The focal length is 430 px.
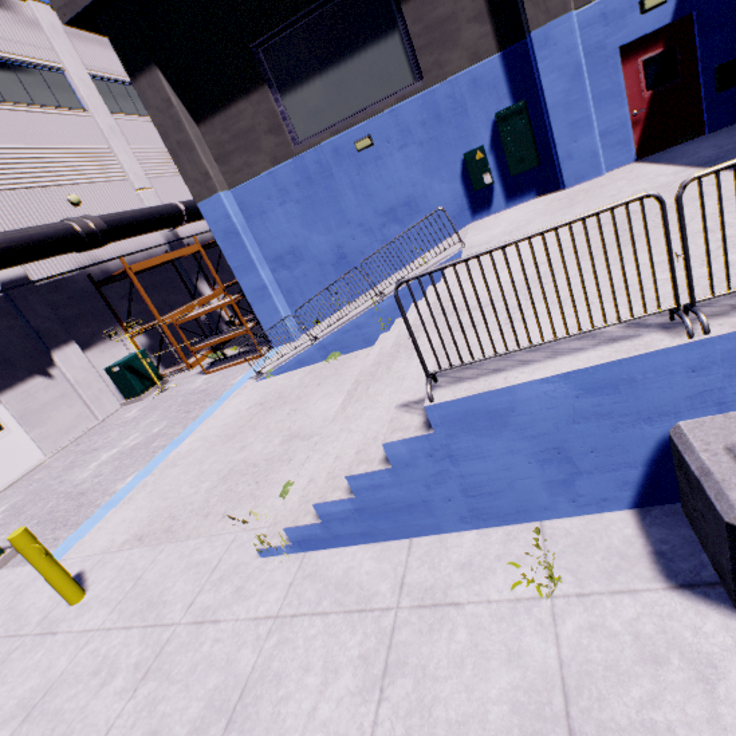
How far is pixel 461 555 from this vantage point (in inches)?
149

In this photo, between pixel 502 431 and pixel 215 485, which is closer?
pixel 502 431

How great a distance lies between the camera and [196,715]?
11.5 ft

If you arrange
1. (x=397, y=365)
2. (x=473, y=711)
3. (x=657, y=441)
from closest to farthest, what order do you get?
(x=473, y=711) < (x=657, y=441) < (x=397, y=365)

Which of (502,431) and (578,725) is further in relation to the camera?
(502,431)

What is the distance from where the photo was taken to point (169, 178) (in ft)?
74.0

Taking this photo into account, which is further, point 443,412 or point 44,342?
point 44,342

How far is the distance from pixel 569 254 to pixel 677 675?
4768 millimetres

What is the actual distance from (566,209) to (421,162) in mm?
4838

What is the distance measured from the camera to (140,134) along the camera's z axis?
848 inches

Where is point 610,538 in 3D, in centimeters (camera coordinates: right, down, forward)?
(194, 136, 331)

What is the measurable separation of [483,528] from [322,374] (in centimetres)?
684

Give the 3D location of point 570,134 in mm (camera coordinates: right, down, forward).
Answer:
(4931, -5650, 10207)

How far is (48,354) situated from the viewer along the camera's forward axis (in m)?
14.9

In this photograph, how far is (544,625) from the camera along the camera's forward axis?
294cm

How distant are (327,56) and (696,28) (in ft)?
27.9

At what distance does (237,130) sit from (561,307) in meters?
12.6

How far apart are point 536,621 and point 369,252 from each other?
38.1 feet

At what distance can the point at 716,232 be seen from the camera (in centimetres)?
427

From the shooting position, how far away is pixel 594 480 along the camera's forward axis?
11.3ft

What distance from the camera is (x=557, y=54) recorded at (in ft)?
31.5

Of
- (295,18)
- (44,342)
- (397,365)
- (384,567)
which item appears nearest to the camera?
(384,567)

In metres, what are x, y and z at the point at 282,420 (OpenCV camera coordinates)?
(-1.70, 1.06, 8.74)
